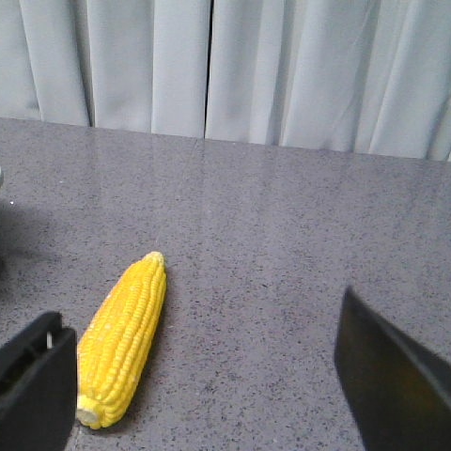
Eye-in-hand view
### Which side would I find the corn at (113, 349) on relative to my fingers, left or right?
left

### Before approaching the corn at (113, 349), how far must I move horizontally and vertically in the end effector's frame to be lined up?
It's 6.1 centimeters left and 13.3 centimeters down.

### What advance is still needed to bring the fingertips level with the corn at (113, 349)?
Around 17.5 centimeters forward.

